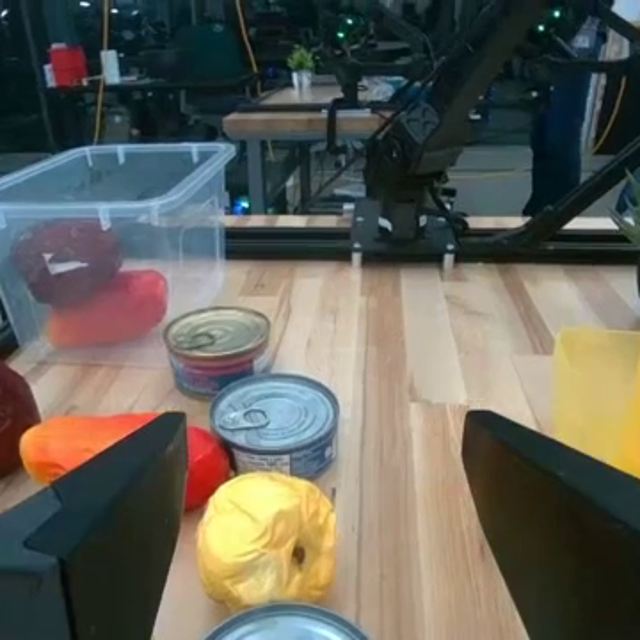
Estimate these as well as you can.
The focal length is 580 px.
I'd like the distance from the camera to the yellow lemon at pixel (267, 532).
Approximately 25.4 centimeters.
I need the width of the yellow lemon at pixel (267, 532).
Approximately 6.8 centimeters.
